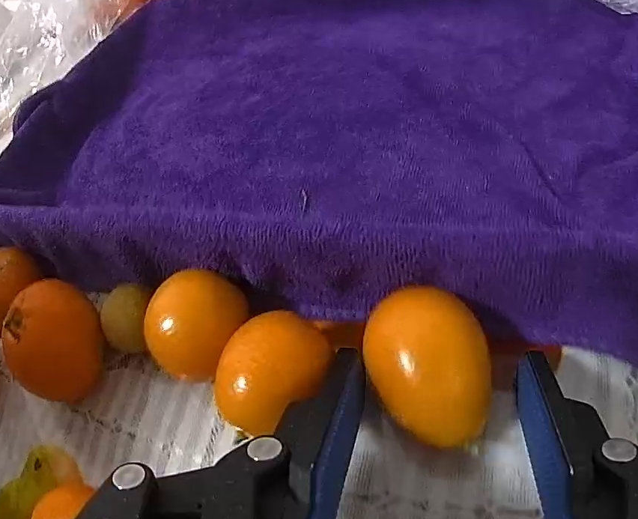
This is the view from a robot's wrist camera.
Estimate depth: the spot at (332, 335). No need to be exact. roughly 14 centimeters
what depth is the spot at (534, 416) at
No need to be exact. roughly 9 centimeters
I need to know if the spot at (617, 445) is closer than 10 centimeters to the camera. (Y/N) Y
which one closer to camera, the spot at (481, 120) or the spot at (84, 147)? the spot at (481, 120)
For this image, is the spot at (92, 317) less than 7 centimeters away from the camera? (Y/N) N
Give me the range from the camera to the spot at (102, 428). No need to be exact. roughly 14 centimeters
